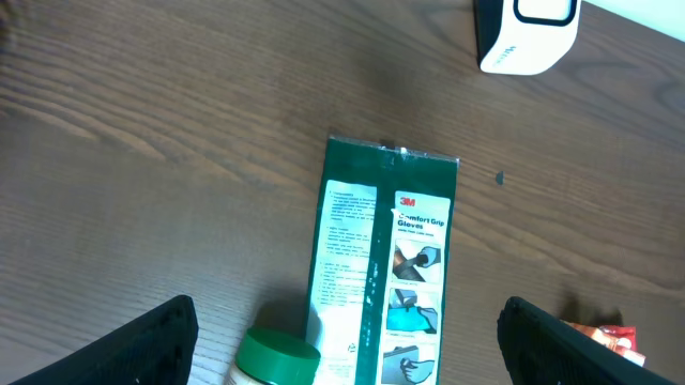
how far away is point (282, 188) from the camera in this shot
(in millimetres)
339 millimetres

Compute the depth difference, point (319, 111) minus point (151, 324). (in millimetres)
281 millimetres

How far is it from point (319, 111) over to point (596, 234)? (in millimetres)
346 millimetres

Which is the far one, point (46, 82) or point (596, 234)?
Point (596, 234)

